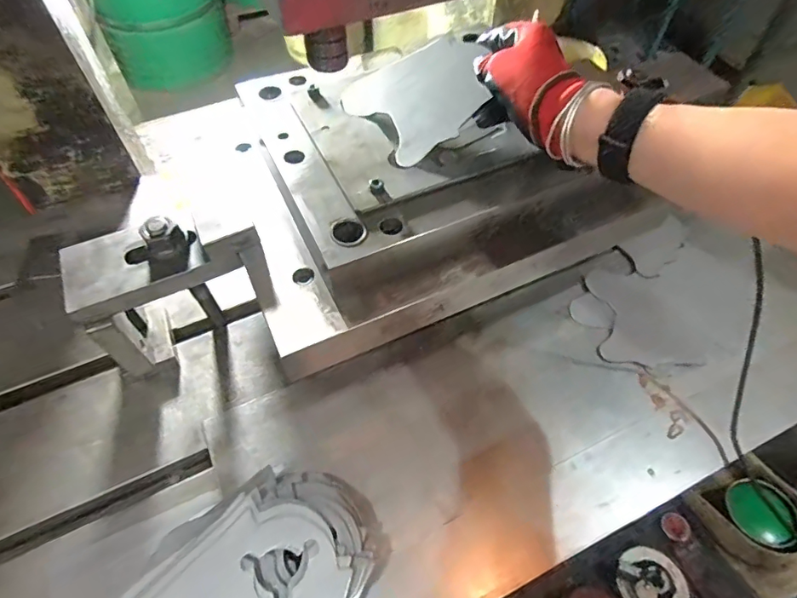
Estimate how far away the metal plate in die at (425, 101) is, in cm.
47.2
